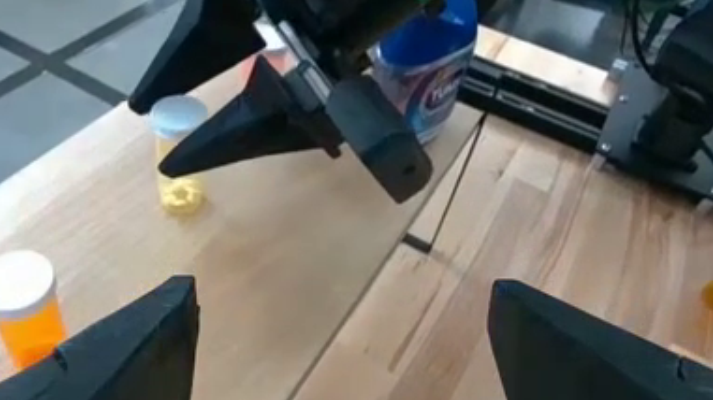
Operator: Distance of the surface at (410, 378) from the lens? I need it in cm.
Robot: 44.4cm
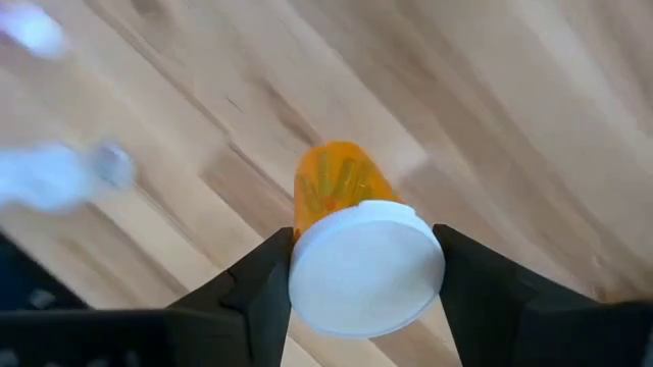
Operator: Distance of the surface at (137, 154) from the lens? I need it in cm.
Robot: 24.6cm
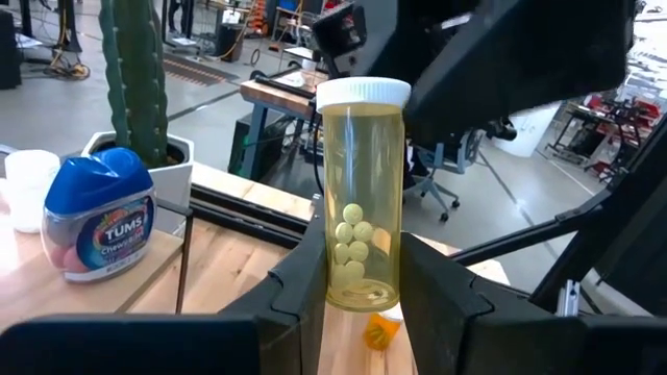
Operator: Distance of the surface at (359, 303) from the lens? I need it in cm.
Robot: 9.5cm
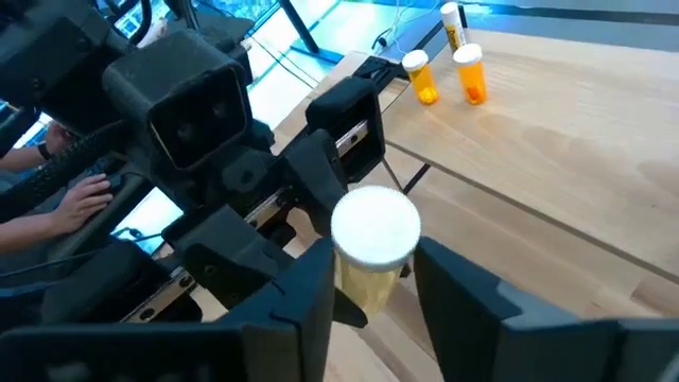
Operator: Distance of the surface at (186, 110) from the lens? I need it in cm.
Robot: 14.2cm
